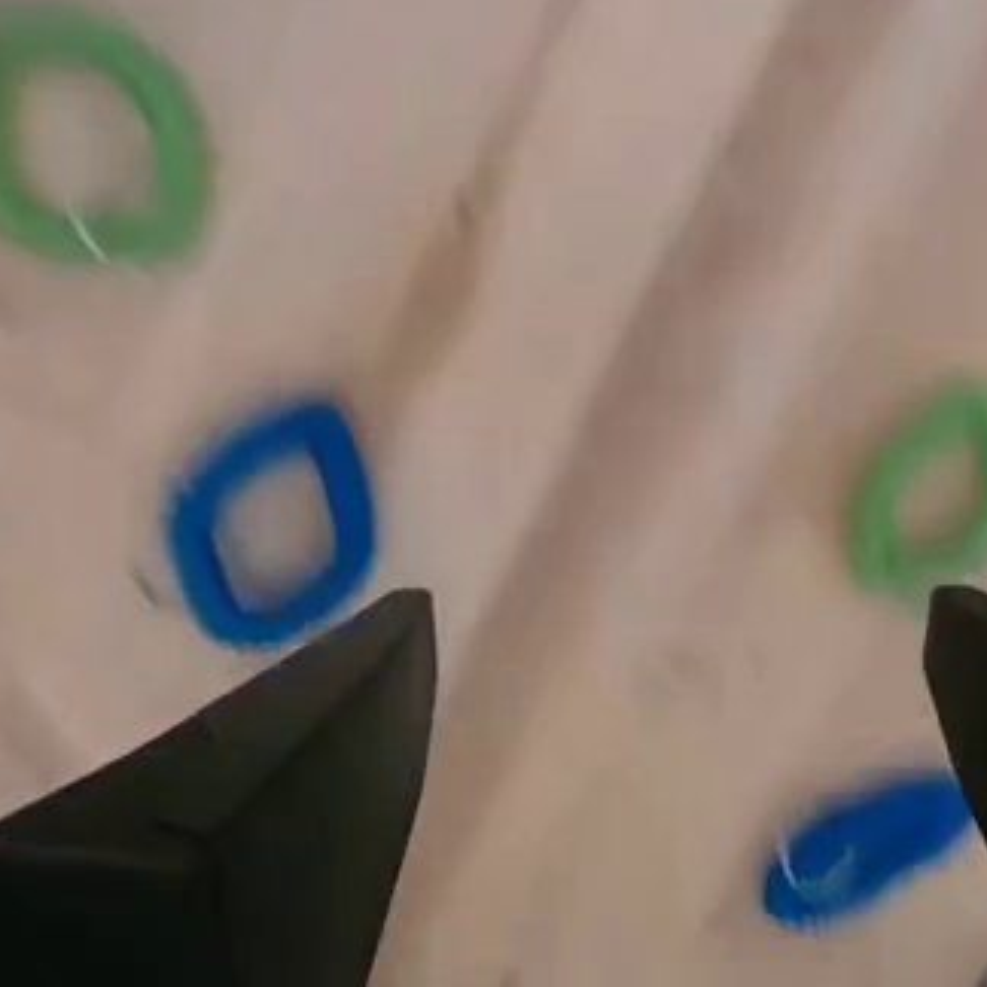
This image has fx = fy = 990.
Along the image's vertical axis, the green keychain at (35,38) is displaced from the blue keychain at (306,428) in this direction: up.
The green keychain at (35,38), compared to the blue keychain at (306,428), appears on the left side in the image.
